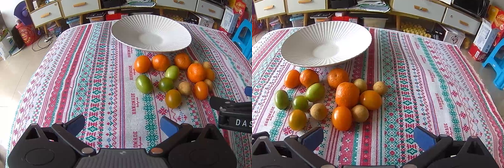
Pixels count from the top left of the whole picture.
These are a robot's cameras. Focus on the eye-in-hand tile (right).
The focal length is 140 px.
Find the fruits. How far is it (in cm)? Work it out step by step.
Pixel: (339, 96)
Endpoints: (335, 92), (359, 97)
Span in the image = √((359 - 335)² + (97 - 92)²) = 25 px
True span ≈ 3.5 cm
Depth = focal length × true span / span in the image = 140 × 3.5 / 25 = 19.6 cm
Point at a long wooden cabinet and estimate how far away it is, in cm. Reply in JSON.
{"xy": [418, 7], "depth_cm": 92.8}
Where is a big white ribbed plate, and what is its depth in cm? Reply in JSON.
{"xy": [326, 46], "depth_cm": 31.9}
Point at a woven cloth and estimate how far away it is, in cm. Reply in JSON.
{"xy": [425, 89], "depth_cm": 26.3}
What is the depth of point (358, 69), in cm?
28.2
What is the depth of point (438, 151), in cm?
6.6
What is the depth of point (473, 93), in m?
0.272
